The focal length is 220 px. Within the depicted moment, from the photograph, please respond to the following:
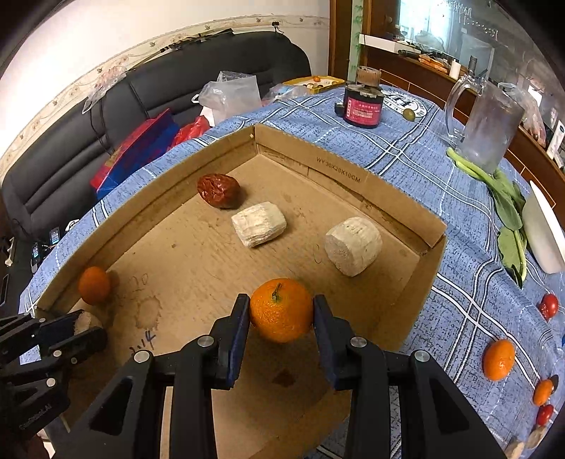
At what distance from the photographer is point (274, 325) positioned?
0.334ft

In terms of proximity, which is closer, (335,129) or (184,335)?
(184,335)

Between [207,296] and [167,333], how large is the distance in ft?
0.129

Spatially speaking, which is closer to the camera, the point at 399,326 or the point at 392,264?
the point at 399,326

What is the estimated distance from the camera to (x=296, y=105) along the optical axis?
11.08 inches

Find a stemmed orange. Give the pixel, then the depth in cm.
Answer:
(281, 314), 10.2 cm

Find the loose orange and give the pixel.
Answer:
(94,285)

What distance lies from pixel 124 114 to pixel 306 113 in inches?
33.30

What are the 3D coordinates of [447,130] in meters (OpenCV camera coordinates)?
(0.317, -0.213, 0.273)

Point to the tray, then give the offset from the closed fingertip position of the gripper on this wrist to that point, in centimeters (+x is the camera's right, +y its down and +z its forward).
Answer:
[353, 183], offset (5.8, -8.4, 3.1)

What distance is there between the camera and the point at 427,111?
306 millimetres

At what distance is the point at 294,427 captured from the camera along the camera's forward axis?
9.2cm

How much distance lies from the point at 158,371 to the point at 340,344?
0.071m

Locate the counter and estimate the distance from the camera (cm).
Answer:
(417,148), 23.3 cm

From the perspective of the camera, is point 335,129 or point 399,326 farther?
point 335,129

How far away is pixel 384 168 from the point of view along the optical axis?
0.207 metres

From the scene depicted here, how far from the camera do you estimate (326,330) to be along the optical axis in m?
0.086

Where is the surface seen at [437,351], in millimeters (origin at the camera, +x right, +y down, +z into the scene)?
(112, 77, 109)

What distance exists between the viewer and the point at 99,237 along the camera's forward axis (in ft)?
0.457

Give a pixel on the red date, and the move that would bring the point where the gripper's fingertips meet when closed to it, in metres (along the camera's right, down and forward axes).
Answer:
(218, 190), offset (-0.049, -0.078, 0.033)

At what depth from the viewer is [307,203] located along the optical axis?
181 mm

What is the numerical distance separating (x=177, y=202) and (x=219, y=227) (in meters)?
0.055
